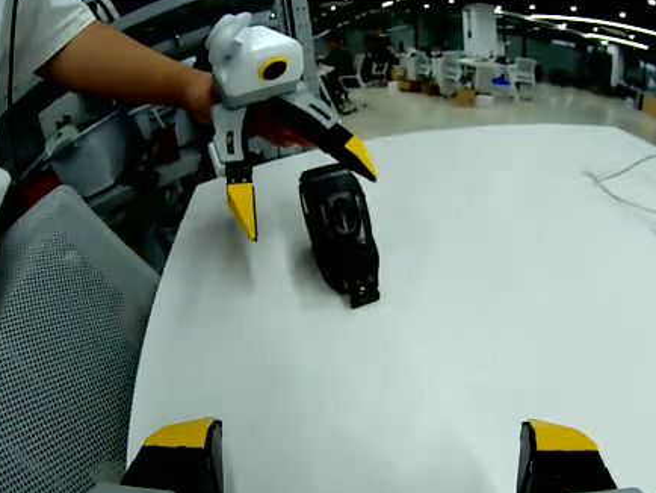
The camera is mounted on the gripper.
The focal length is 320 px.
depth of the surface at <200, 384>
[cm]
19.2 cm
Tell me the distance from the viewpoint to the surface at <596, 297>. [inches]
7.4 in
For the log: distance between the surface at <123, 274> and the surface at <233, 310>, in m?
0.153 m
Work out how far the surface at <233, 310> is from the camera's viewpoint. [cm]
24.8 cm
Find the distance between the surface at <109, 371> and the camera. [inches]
8.6 in
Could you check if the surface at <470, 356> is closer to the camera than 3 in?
No
